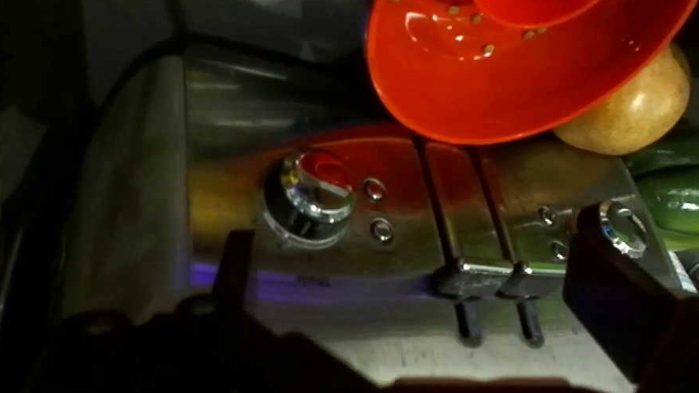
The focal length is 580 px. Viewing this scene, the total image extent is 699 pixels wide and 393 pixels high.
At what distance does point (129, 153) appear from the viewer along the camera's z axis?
213mm

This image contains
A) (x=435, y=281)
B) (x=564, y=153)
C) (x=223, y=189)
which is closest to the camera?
(x=223, y=189)

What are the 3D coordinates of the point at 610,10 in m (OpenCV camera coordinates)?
(0.118, -0.085, 0.273)

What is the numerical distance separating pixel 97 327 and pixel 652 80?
268 millimetres

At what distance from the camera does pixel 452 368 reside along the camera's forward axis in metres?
0.216

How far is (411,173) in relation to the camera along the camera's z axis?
10.11 inches

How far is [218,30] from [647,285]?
0.203 m

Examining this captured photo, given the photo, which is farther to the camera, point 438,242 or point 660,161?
point 660,161

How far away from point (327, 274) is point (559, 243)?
129 mm

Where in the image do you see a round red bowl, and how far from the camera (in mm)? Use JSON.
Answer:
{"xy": [457, 97], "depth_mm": 282}

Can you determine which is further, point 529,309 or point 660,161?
point 660,161

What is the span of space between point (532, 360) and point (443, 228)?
0.063 m

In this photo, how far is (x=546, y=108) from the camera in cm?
28.4

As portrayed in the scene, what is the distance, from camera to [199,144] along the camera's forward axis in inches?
8.26

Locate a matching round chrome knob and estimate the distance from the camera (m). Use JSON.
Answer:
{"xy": [622, 228], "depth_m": 0.287}

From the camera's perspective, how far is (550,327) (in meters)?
0.252

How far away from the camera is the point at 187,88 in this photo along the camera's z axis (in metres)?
0.220

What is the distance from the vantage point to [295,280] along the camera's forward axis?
0.654 ft

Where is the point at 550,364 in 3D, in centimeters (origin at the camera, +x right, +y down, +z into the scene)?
(8.1, 6.8, 24.3)
